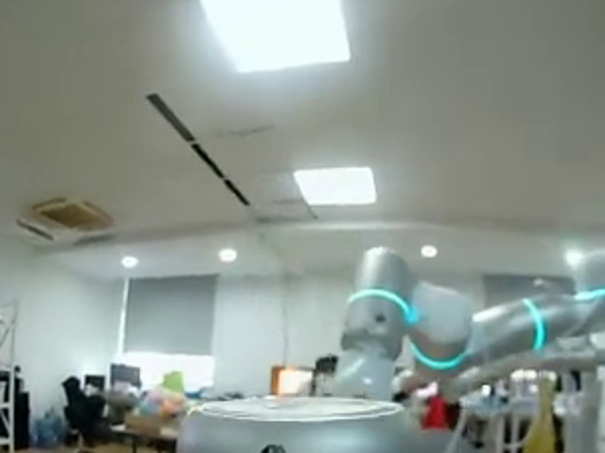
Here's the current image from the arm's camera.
closest to lens, the point at (356, 382) or the point at (102, 416)	the point at (356, 382)
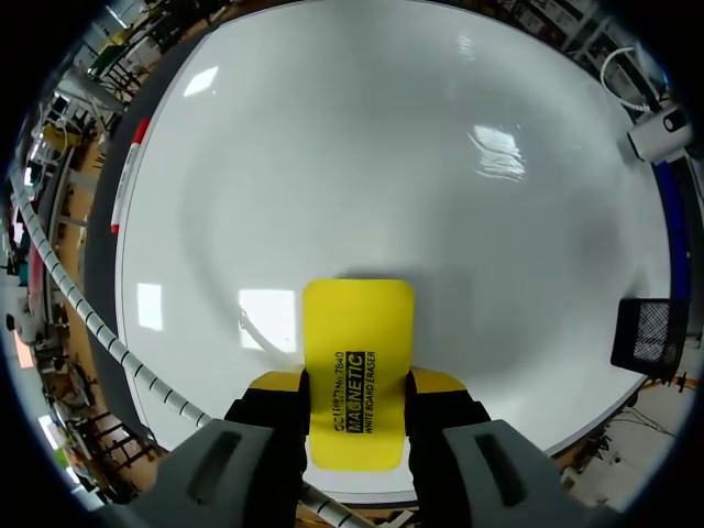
closest to lens, the eraser near (358, 374) or the board near (418, 165)	the eraser
